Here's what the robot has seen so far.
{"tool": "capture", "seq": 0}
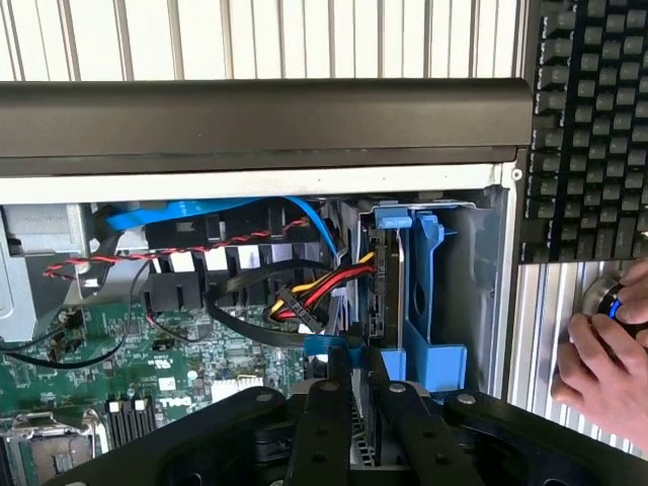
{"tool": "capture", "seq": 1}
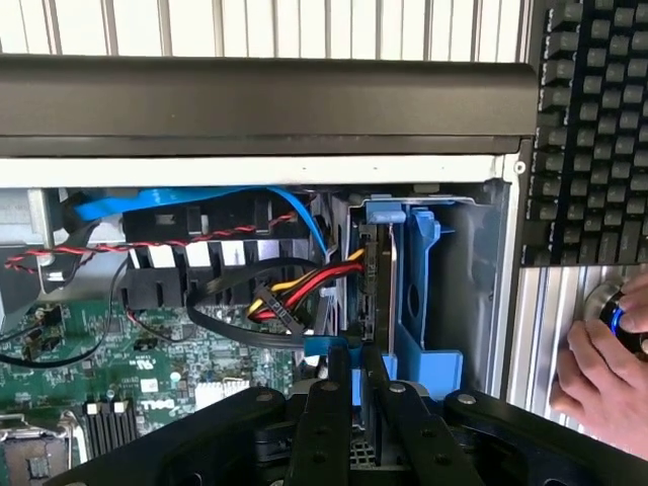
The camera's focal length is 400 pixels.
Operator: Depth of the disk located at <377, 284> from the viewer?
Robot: 0.189 metres
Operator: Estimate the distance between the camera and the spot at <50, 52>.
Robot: 0.292 metres
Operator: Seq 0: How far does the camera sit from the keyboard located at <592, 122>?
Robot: 0.318 metres
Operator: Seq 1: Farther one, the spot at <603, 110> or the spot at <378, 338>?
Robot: The spot at <603, 110>
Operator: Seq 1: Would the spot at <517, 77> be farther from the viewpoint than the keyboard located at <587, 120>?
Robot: No
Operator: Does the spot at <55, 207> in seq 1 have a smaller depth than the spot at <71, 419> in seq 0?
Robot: Yes
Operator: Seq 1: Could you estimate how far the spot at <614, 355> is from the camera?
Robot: 0.342 metres
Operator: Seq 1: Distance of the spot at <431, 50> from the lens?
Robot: 0.319 metres
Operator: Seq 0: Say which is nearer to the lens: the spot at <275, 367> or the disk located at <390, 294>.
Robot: The disk located at <390, 294>
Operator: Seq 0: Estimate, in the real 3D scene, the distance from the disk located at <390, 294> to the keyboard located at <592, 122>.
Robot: 0.249 metres
